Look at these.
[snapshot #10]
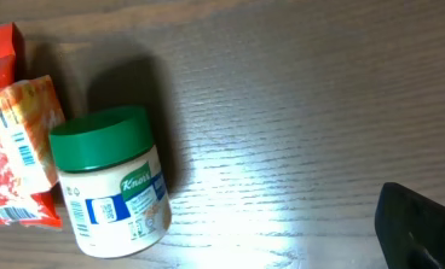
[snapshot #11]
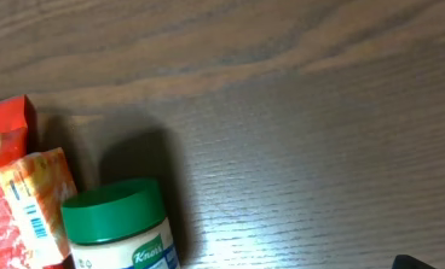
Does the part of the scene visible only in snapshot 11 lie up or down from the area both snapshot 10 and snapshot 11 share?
up

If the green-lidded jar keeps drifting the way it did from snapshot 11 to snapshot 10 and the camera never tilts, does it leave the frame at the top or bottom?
top

